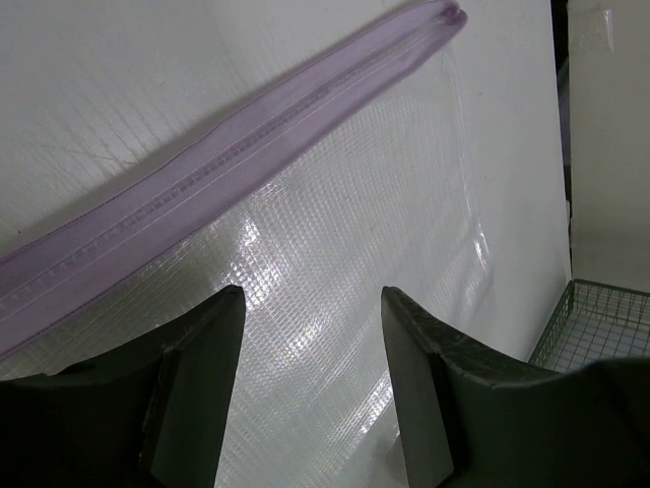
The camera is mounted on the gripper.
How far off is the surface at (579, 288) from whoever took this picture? 58.8 centimetres
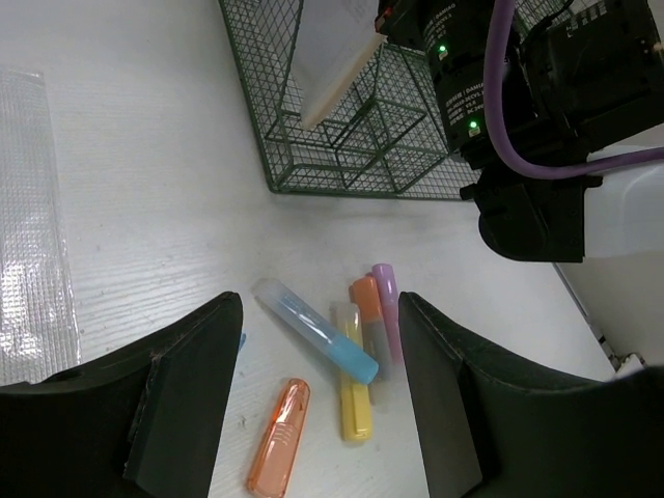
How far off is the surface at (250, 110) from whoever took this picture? 42.7 centimetres
